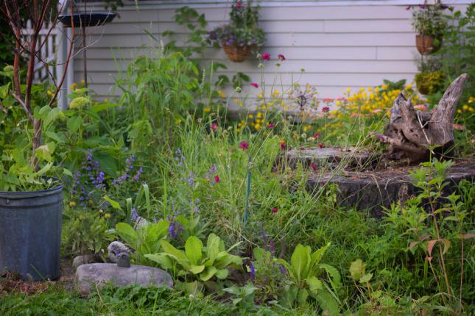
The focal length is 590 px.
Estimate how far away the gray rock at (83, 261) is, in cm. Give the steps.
Endpoints: (72, 263), (93, 255)
Actual size: about 13.2 cm
Size in pixels = sqrt((93 - 72)^2 + (263 - 255)^2) = 22 px
Distance from the camera = focal length * actual size / size in pixels = 590 * 13.2 / 22 = 354.0 cm
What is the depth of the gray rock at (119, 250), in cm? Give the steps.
Endpoints: (109, 259), (129, 246)
Actual size: about 13.2 cm
Size in pixels = sqrt((129 - 109)^2 + (259 - 246)^2) = 24 px
Distance from the camera = focal length * actual size / size in pixels = 590 * 13.2 / 24 = 324.5 cm
